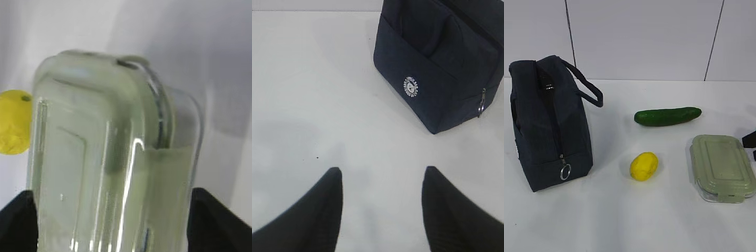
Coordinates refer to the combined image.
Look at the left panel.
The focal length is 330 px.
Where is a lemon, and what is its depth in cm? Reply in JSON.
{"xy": [8, 123], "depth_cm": 28.5}
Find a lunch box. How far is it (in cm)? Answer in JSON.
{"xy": [106, 181], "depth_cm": 15.3}
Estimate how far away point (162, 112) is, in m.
0.138
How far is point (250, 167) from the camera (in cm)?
15.7
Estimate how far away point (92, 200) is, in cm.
16.1
